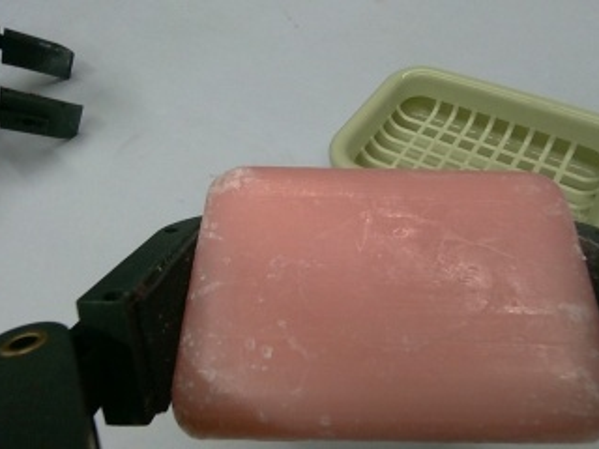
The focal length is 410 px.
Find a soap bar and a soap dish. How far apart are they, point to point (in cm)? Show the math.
Soap bar: pixel (392, 318), depth ≈ 6.7 cm
Soap dish: pixel (440, 120), depth ≈ 21.9 cm
Offset in the image plane ≈ 8.4 cm
Depth offset = 21.9 - 6.7 = 15.2 cm
Total distance = sqrt(offset in the image plane^2 + depth offset^2) = sqrt(8.4^2 + 15.2^2) = 17.4 cm
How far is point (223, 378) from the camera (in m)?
0.063
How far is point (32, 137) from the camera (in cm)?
26.9
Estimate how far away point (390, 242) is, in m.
0.074
